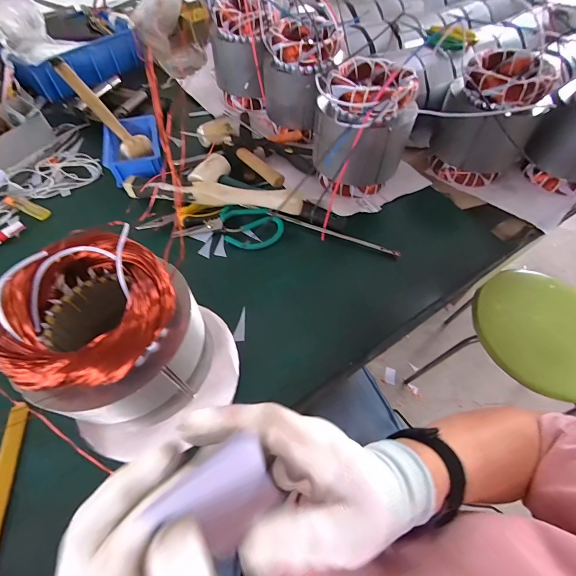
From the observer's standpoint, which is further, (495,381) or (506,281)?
(495,381)

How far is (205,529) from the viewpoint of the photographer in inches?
5.88

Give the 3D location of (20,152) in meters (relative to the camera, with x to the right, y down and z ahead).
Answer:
(-0.541, -0.273, 0.624)

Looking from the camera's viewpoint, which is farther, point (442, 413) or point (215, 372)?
point (442, 413)

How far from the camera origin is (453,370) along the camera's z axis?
3.712ft

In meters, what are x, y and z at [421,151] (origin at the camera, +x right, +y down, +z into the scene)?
(0.296, -0.303, 0.683)

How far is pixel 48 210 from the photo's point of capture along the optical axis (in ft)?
1.82

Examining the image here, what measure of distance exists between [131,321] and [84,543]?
135mm

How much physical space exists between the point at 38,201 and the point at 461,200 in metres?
0.81

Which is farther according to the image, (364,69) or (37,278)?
(364,69)

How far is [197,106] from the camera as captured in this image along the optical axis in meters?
0.76

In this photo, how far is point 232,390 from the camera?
1.243ft

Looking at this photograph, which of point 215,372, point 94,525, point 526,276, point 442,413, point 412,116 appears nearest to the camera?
point 94,525

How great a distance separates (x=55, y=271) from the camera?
0.881 feet

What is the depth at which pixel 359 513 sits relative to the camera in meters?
0.17

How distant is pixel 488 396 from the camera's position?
1084 millimetres

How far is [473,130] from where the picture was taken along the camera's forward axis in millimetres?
538

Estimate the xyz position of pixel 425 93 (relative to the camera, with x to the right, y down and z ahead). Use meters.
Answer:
(0.275, -0.390, 0.619)

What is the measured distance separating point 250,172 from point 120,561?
57.5 cm

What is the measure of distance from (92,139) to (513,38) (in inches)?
41.70

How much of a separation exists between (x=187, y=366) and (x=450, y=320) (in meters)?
1.28

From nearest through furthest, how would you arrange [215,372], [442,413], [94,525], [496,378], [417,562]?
[94,525]
[417,562]
[215,372]
[496,378]
[442,413]

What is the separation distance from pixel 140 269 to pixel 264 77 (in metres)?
0.56
